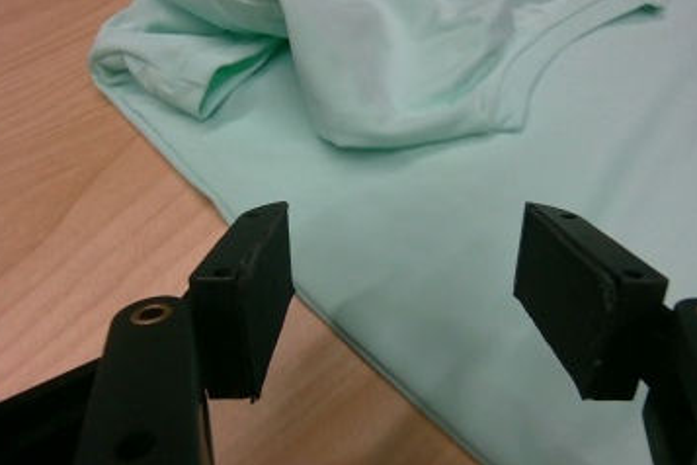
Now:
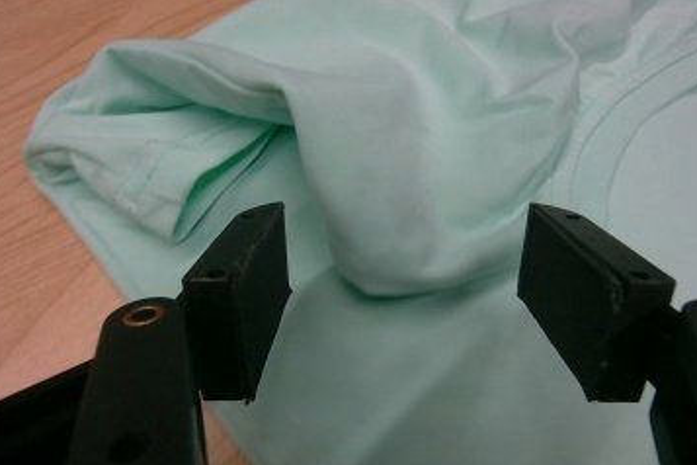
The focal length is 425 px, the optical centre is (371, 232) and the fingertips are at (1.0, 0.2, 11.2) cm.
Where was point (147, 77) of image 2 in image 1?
[178, 6]
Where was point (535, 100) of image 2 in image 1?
[472, 20]
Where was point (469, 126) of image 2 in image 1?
[422, 44]
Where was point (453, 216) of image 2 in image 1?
[407, 102]
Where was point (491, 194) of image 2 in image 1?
[435, 87]
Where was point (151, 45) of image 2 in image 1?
out of view
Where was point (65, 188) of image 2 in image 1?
[118, 88]
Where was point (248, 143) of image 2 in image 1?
[255, 53]
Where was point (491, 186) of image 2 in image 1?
[435, 80]
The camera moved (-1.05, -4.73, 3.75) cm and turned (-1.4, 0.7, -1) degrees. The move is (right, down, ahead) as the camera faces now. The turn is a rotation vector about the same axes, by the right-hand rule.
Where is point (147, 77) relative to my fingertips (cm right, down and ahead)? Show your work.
Same point in image 1: (178, 6)
Lens distortion: small
With the camera's turn undone = (178, 6) rotated by (1.4, -0.7, 1) degrees = (173, -12)
Shift in y = -12 − 77 = -89 px
Pixels from centre = -12 − 232 = -244 px
Depth = (focal length × move down − pixels from centre × move ahead) / shift = (425 × (-4.73) − (-244) × 3.75) / (-89) = (-2010.25 − (-915)) / (-89) = -1095.25 / (-89) = 12.3 cm
Right of the camera = (x − centre x) × depth / focal length = (147 − 371) × 12.3 / 425 = -6.5 cm
Down from the camera = (y − centre y) × depth / focal length = (77 − 232) × 12.3 / 425 = -4.5 cm
From the fingertips = (right, down, depth) − fingertips = (-6.5, -4.5, 12.3) − (1.0, 0.2, 11.2) = (-7.5, -4.7, 1.1) cm
If I closed now, would that point be between the fingertips? no
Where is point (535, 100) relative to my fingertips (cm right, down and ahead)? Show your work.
Same point in image 1: (472, 20)
Lens distortion: small
With the camera's turn undone = (472, 20) rotated by (1.4, -0.7, 1) degrees = (472, 9)
Shift in y = 9 − 100 = -91 px
Pixels from centre = 9 − 232 = -223 px
Depth = (focal length × move down − pixels from centre × move ahead) / shift = (425 × (-4.73) − (-223) × 3.75) / (-91) = (-2010.25 − (-836.25)) / (-91) = -1174 / (-91) = 12.9 cm
Right of the camera = (x − centre x) × depth / focal length = (535 − 371) × 12.9 / 425 = 5.0 cm
Down from the camera = (y − centre y) × depth / focal length = (100 − 232) × 12.9 / 425 = -4.0 cm
From the fingertips = (right, down, depth) − fingertips = (5.0, -4.0, 12.9) − (1.0, 0.2, 11.2) = (4.0, -4.2, 1.7) cm
If I closed now, would that point be between the fingertips? no
